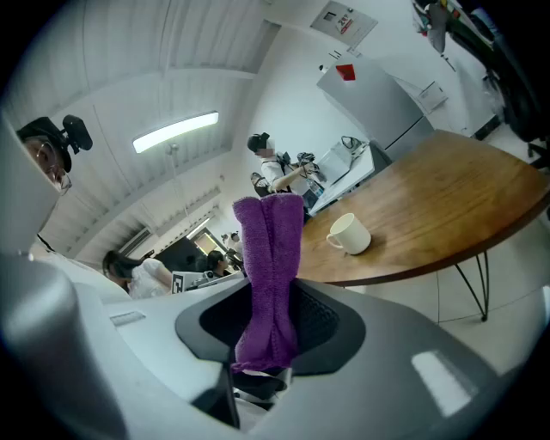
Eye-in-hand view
Which would the camera see as farther away: the point at [195, 149] or the point at [388, 160]?
Answer: The point at [195, 149].
Which would the camera see as farther away: the point at [181, 161] or the point at [259, 322]?
Answer: The point at [181, 161].
Which would the camera see as farther away: the point at [289, 263] or the point at [333, 230]?
Answer: The point at [333, 230].
Tell me the distance between the point at [259, 322] and the point at [325, 213]. Give it in inches.
Answer: About 34.5 in.
